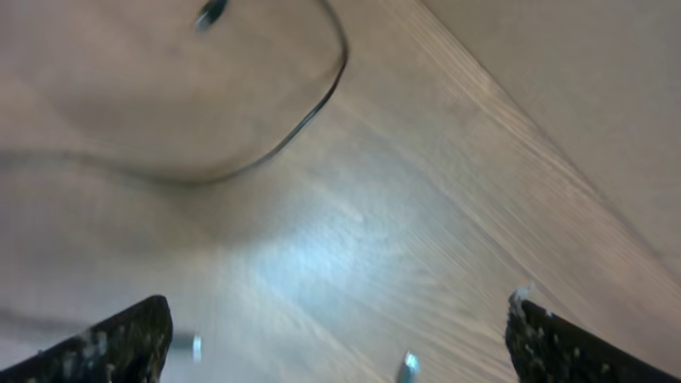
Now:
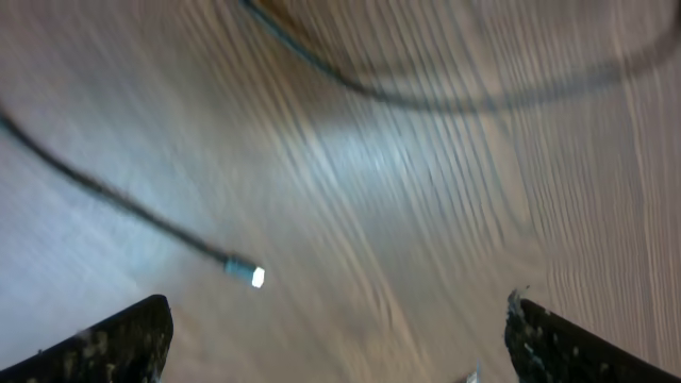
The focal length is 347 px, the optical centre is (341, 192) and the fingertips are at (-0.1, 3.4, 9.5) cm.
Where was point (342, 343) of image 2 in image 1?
[286, 370]
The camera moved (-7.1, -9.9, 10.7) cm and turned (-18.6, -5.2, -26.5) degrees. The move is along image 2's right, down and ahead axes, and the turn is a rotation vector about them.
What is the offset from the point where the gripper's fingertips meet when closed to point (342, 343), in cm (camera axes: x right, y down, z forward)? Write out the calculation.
In image 1: (286, 370)
Lens distortion: small
Corrected for the turn = (286, 370) rotated by (18.6, 5.2, 26.5) degrees = (279, 215)
Disparity in y = 215 − 343 = -128 px
Pixels from centre = 215 − 192 = 23 px
Depth = (focal length × move down − pixels from centre × move ahead) ÷ disparity = (347 × (-9.9) − 23 × 10.7) ÷ (-128) = (-3435.3 − 246.1) ÷ (-128) = -3681.4 ÷ (-128) = 28.8 cm
Right of the camera = (x − centre x) × depth ÷ focal length = (342 − 341) × 28.8 ÷ 347 = 0.1 cm
Down from the camera = (y − centre y) × depth ÷ focal length = (343 − 192) × 28.8 ÷ 347 = 12.5 cm
Offset = (right, down, depth) − fingertips = (0.1, 12.5, 28.8) − (-0.1, 3.4, 9.5) = (0.2, 9.1, 19.3) cm
Would the fingertips close on that exact spot? no
